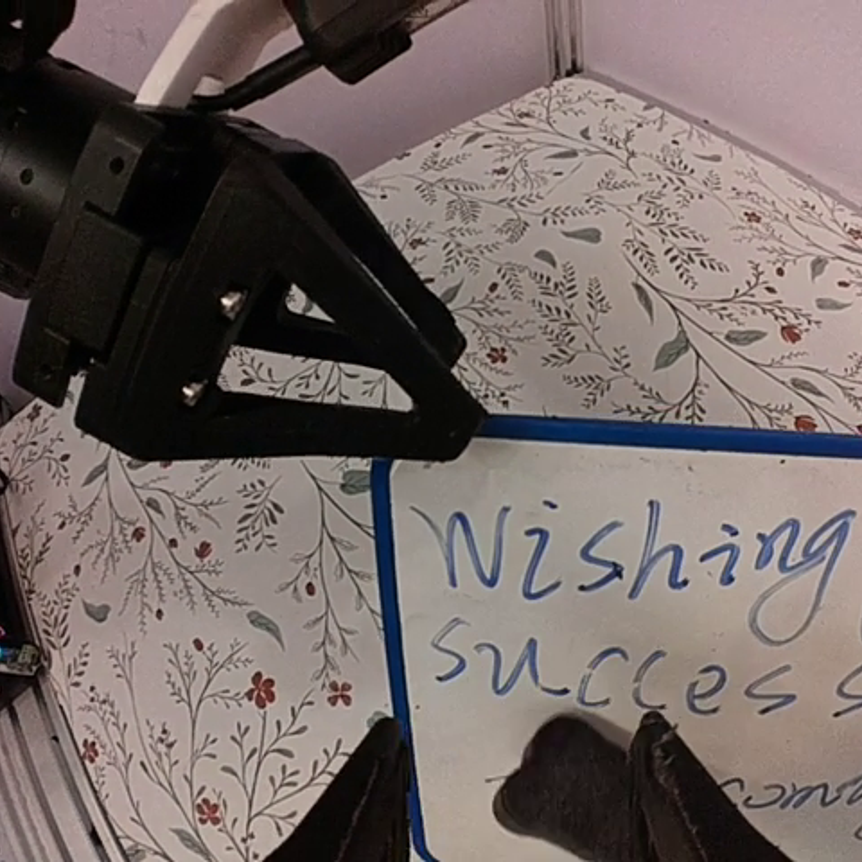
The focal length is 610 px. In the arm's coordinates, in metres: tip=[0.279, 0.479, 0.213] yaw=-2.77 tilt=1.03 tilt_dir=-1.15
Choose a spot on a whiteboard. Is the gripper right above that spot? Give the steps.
Whiteboard: pixel (843, 611)
Spot straight below the gripper: (545, 765)
Error right in the image ~ 0.092 m
Error up in the image ~ 0.033 m
Image right, in the arm's axes = (cos(yaw), sin(yaw)) = (cos(-2.77), sin(-2.77)) = (-0.932, -0.363)
Image up, in the arm's axes = (-sin(yaw), cos(yaw)) = (0.363, -0.932)
Move = error right * image right + error up * image up = 0.092 * (-0.932, -0.363) + 0.033 * (0.363, -0.932) = (-0.074, -0.064) m
Target = tip + move = (0.279, 0.479) + (-0.074, -0.064) = (0.205, 0.415) m
Distance to move = sqrt((-0.074)**2 + (-0.064)**2) = 0.098 m
Lined up (within 0.02 m)? 0.098 >= 0.02, so no
